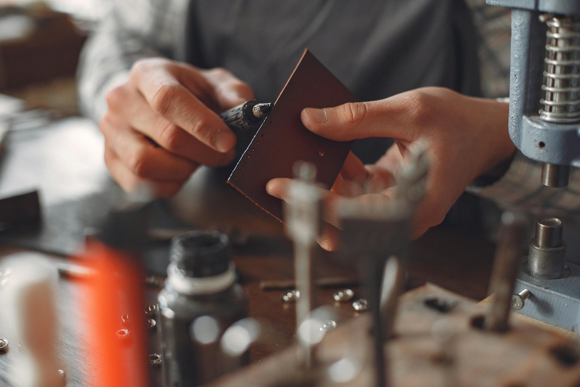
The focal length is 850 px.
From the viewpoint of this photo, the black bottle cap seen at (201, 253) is 0.44 metres away.
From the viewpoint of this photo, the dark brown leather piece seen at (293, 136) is 0.59 metres away.
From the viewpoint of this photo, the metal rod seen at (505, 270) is 0.42 metres away.
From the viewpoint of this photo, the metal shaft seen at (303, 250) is 0.41 metres away.
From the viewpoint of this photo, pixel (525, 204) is 0.84 metres away.
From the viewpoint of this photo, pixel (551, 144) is 0.50 metres away.
